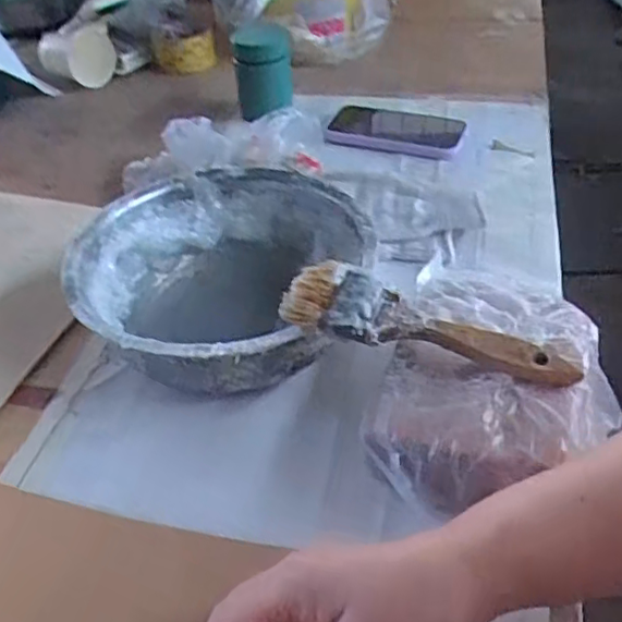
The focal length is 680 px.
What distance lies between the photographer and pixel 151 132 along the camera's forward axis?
2.645 feet

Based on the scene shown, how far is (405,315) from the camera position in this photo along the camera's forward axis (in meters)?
0.408

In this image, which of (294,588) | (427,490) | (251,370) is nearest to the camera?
(294,588)

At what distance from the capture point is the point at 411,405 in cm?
39.7

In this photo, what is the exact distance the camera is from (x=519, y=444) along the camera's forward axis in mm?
362

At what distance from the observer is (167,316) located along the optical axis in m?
0.556

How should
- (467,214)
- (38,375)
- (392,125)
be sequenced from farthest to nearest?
(392,125), (467,214), (38,375)

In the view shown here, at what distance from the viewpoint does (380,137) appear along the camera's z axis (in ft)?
2.480

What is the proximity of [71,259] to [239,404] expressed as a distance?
6.30 inches

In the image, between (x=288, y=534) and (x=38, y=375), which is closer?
(x=288, y=534)

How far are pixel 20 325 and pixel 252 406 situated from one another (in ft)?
0.714

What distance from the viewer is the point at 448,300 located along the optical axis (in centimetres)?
46.2

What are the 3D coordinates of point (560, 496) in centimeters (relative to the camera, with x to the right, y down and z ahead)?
(11.0, 8.1, 29.9)

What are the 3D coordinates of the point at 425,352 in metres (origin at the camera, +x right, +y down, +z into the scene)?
(0.072, 0.026, 0.427)

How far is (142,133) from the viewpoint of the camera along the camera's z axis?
814 mm

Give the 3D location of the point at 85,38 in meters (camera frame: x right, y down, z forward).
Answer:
(-0.299, -0.362, 0.911)

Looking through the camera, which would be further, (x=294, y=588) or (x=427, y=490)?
(x=427, y=490)

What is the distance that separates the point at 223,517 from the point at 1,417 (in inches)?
7.22

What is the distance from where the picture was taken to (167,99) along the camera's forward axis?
0.895 meters

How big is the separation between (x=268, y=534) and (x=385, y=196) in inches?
12.96

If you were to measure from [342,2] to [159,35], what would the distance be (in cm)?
27.3

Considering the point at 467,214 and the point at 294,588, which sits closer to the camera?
the point at 294,588

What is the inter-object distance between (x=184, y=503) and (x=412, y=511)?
0.141 meters
